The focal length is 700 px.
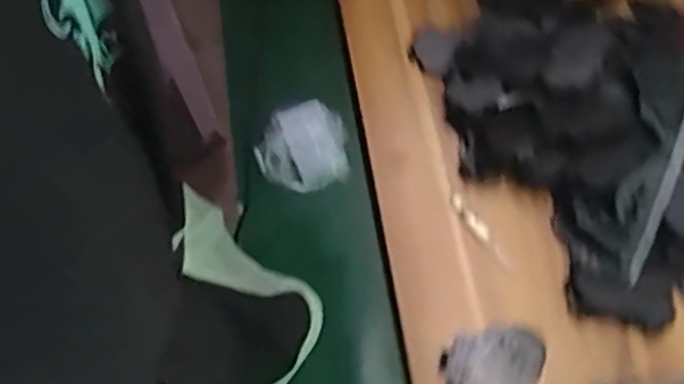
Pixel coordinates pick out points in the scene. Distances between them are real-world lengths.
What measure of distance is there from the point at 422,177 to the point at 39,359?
0.604 meters

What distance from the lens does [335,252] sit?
88.7 centimetres

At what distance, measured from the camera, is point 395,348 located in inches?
32.49

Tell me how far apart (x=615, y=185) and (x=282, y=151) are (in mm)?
417

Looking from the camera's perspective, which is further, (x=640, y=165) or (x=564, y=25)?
(x=564, y=25)

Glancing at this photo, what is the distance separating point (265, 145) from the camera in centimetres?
93.1

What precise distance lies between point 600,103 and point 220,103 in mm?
513

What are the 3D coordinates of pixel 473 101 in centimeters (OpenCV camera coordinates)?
(16.5, -11.4, 87.6)

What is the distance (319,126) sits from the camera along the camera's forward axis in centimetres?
92.9

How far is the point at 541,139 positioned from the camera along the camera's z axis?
850 mm

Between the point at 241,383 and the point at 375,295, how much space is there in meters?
0.291

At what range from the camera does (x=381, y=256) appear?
2.830ft

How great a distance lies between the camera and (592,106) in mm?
870

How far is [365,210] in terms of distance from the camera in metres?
0.890

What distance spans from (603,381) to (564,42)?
43.9 centimetres

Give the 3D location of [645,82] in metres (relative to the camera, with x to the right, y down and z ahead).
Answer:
(0.383, -0.138, 0.877)

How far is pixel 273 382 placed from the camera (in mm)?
652

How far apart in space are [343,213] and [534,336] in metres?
0.278

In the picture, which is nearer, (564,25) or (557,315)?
(557,315)

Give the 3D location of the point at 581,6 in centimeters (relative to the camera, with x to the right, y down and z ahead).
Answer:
(33.3, -25.8, 96.6)
